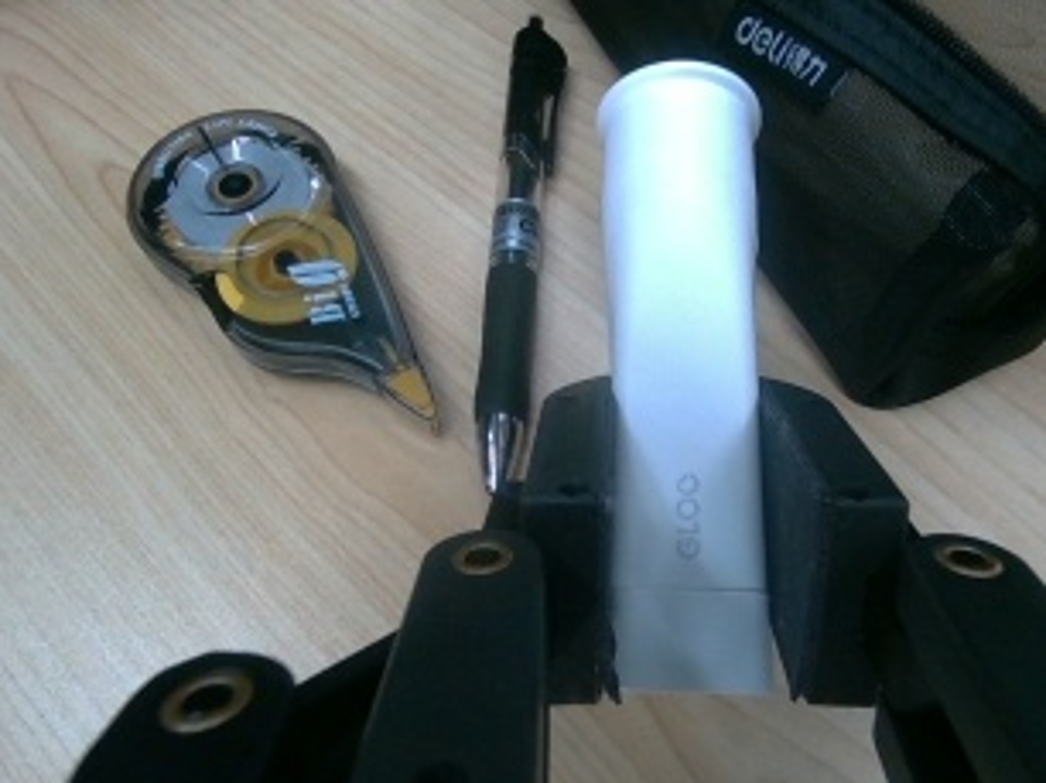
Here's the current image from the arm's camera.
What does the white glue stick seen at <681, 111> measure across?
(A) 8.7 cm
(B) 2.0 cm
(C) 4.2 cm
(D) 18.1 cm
B
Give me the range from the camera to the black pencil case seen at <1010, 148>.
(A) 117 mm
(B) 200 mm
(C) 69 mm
A
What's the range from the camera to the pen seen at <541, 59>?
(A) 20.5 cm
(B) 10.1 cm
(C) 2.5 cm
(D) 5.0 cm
A
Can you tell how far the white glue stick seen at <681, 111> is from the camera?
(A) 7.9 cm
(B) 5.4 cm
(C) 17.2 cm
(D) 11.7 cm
D
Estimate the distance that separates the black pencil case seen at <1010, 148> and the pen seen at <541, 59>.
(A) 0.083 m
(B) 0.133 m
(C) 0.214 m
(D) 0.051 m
B
